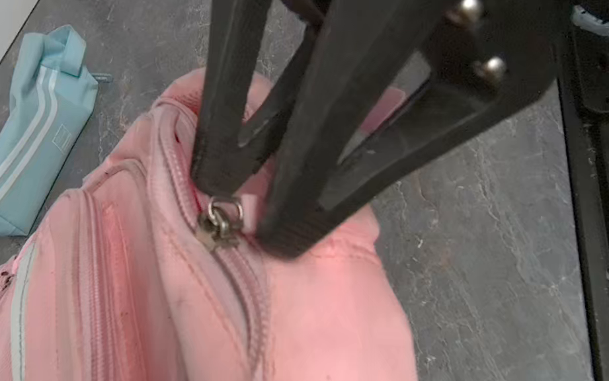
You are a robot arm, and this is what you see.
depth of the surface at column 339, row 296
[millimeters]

120 mm.

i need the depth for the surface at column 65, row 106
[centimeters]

47 cm.

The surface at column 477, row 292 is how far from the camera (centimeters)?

32 cm.

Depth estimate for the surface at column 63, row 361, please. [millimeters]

144 mm.

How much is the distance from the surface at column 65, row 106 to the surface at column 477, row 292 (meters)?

0.44 m.

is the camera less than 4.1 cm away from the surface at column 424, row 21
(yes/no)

No.

